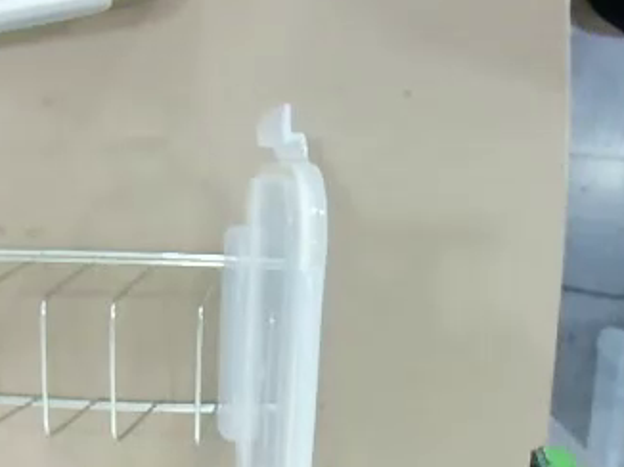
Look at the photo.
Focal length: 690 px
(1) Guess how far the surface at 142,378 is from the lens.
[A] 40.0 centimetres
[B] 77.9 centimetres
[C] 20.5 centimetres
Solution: A
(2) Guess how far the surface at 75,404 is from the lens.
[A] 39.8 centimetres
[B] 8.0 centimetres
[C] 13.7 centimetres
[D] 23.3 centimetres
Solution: A
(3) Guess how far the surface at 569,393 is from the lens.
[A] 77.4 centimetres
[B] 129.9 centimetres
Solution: B
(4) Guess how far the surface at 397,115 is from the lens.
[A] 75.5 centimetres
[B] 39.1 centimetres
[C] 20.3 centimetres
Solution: B
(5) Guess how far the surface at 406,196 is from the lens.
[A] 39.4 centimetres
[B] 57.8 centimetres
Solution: A
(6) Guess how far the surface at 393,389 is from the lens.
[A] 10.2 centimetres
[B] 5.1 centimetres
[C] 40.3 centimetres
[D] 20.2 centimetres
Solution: C
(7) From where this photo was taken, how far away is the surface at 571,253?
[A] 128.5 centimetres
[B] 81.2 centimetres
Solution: A
